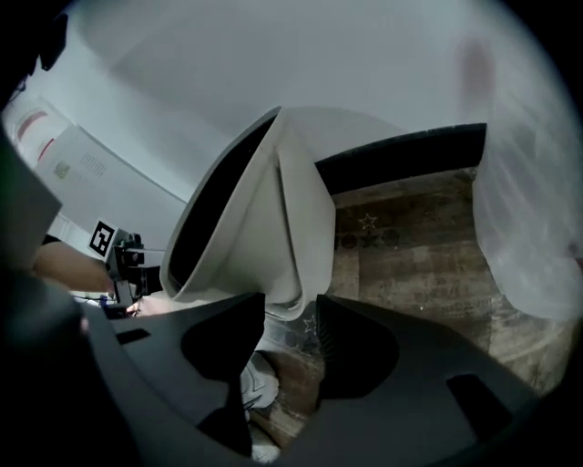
The picture puts point (x=258, y=191) at a depth of 10 centimeters.
Looking through the camera, point (x=288, y=167) is about 12 centimeters away.
The real-world distance between point (x=258, y=191) and point (x=234, y=204) is approximately 2 centimeters.
The distance from the camera to point (x=332, y=105) is 16 centimeters.
From where the picture was taken, point (x=272, y=109) is about 18 centimeters away.
Point (x=400, y=191) sits 23 centimeters from the camera.
The actual distance between point (x=272, y=109) and point (x=332, y=105) is close to 9 centimeters.
